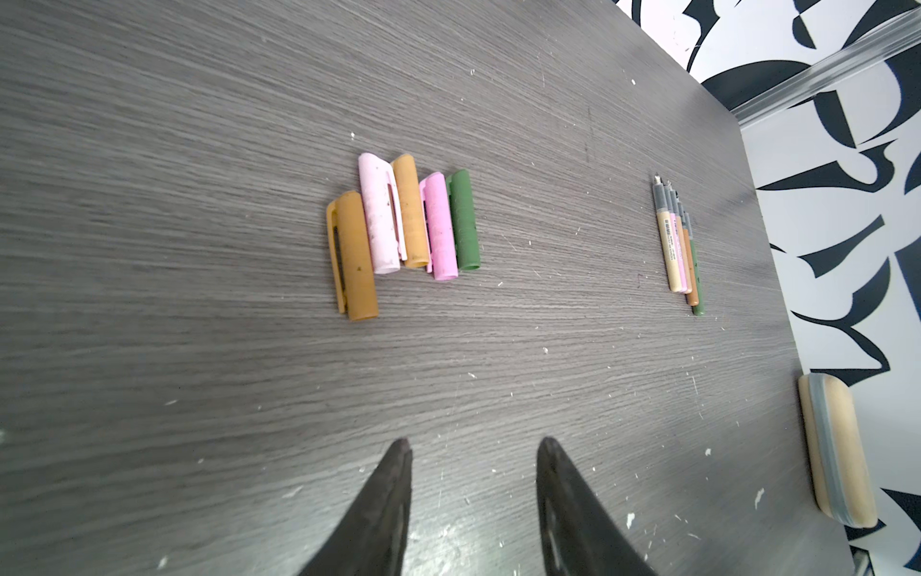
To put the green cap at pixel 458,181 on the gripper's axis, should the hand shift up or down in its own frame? Up.
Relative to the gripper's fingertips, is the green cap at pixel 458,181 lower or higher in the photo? Higher.
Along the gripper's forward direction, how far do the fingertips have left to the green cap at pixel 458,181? About 13.6cm.
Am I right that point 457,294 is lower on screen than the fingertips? No.
